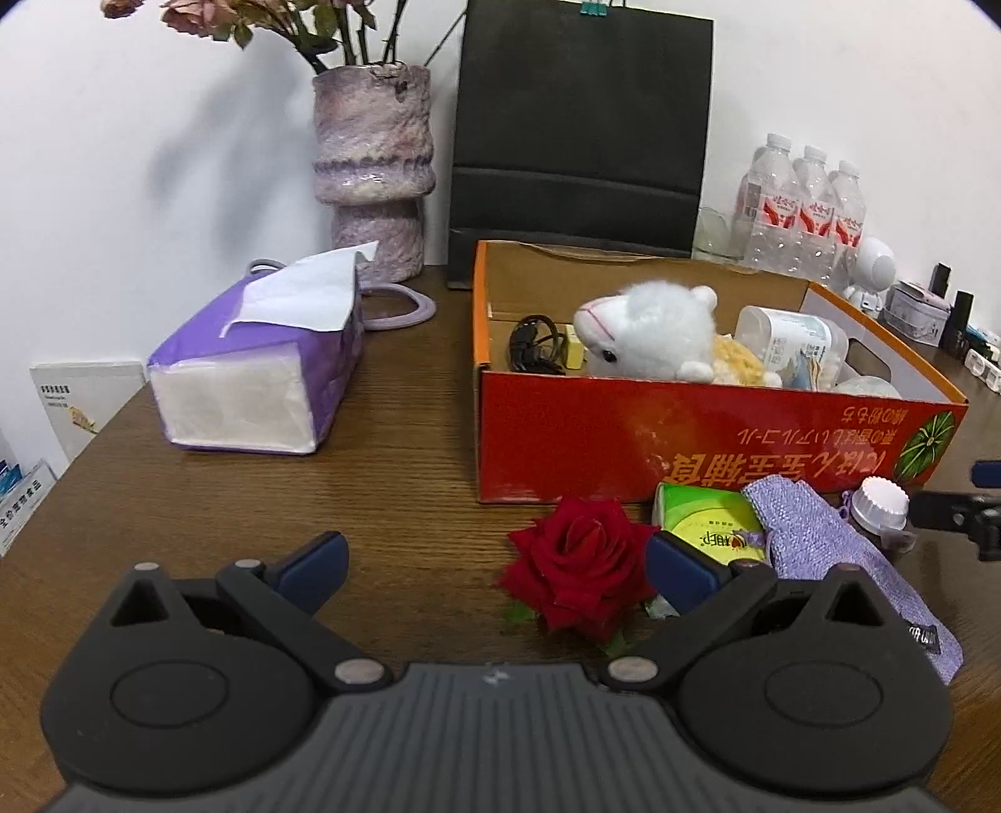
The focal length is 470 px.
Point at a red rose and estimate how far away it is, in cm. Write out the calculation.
Pixel: (579, 571)
Edge pixels: (540, 613), (624, 513)
Apparent size = sqrt((624 - 540)^2 + (613 - 513)^2) = 131 px
Physical size: about 4.7 cm
Depth = focal length * physical size / apparent size = 470 * 4.7 / 131 = 16.9 cm
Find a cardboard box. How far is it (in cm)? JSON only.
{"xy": [550, 436], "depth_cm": 19.3}
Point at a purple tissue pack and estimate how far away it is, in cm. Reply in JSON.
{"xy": [262, 388], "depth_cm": 21.6}
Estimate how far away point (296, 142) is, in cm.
48.5
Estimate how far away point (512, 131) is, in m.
0.395
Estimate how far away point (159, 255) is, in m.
0.557
